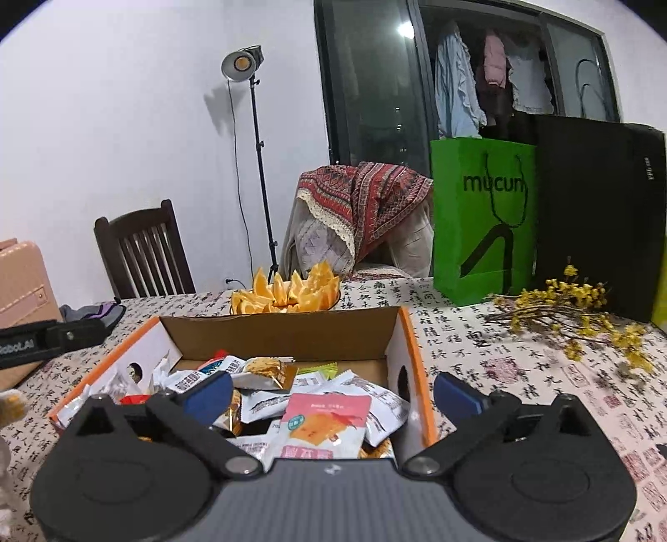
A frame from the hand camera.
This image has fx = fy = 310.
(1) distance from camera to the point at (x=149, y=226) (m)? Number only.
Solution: 0.96
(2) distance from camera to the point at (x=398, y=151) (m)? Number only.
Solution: 1.82
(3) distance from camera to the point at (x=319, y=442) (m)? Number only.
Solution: 0.20
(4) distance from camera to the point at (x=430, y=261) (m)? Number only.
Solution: 1.23
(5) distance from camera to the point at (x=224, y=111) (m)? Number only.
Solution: 1.51
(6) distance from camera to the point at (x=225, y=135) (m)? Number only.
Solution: 1.59
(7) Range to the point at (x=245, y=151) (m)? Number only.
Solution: 1.57
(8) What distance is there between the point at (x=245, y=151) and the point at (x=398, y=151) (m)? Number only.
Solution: 0.96
